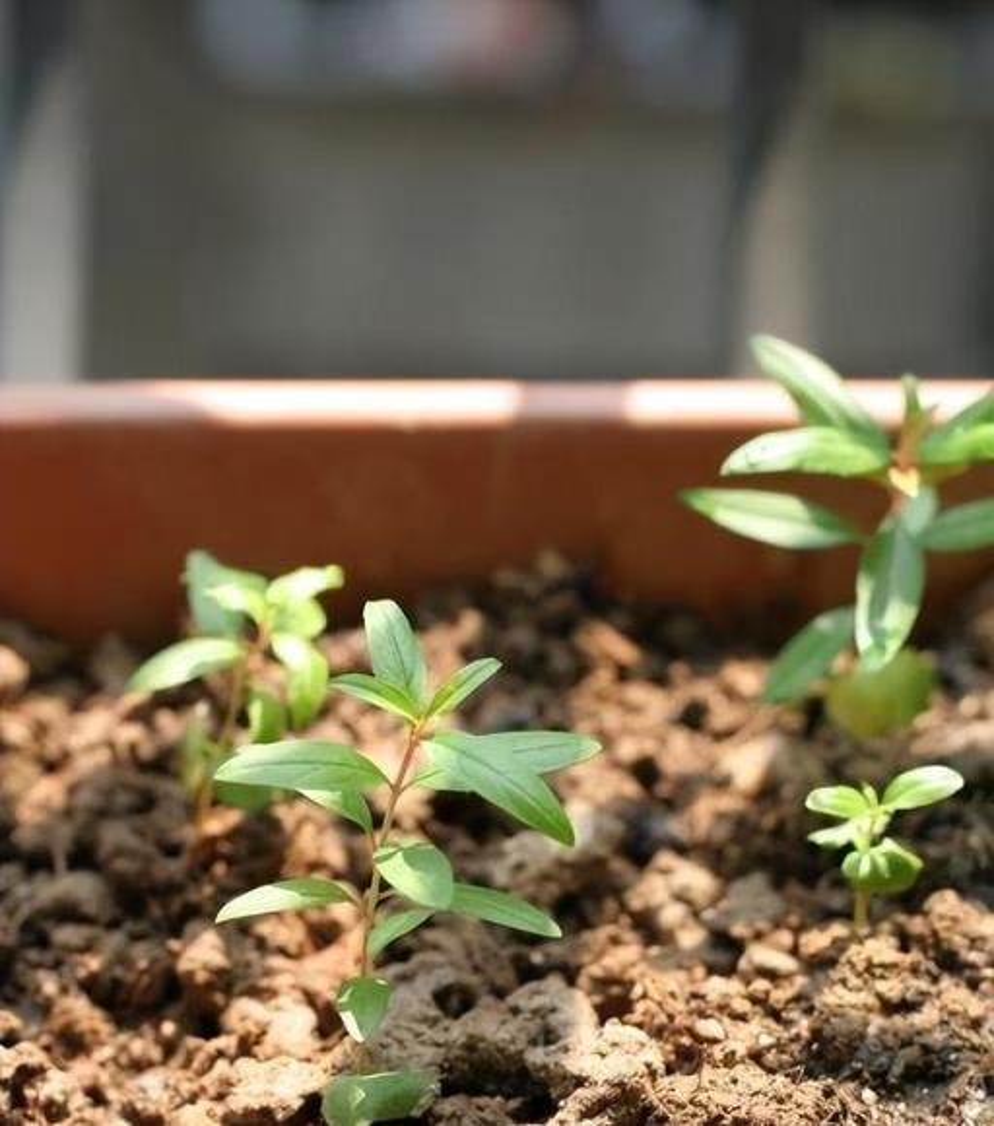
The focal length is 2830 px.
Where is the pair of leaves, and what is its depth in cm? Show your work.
Pixel: (410, 888)
Opposite edges: (231, 899), (558, 927)
Apparent size = √((558 − 231)² + (927 − 899)²) = 328 px
Real size ≈ 5.3 cm
Distance from the camera = focal length × real size / apparent size = 2830 × 5.3 / 328 = 45.7 cm
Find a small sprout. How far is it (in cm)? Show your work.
Pixel: (393, 855)
Opposite edges: (354, 1123), (400, 610)
Apparent size = √((400 − 354)² + (1123 − 610)²) = 515 px
Real size ≈ 8.4 cm
Distance from the camera = focal length × real size / apparent size = 2830 × 8.4 / 515 = 46.2 cm
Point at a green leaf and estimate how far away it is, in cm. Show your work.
Pixel: (513, 744)
Opposite edges: (418, 773), (598, 744)
Apparent size = √((598 − 418)² + (773 − 744)²) = 182 px
Real size ≈ 3.0 cm
Distance from the camera = focal length × real size / apparent size = 2830 × 3.0 / 182 = 46.6 cm
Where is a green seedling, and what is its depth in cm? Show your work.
Pixel: (241, 661)
Opposite edges: (198, 820), (280, 575)
Apparent size = √((280 − 198)² + (820 − 575)²) = 258 px
Real size ≈ 4.7 cm
Distance from the camera = focal length × real size / apparent size = 2830 × 4.7 / 258 = 51.6 cm
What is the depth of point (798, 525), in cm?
54.3
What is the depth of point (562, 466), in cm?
58.1
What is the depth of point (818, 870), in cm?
52.4
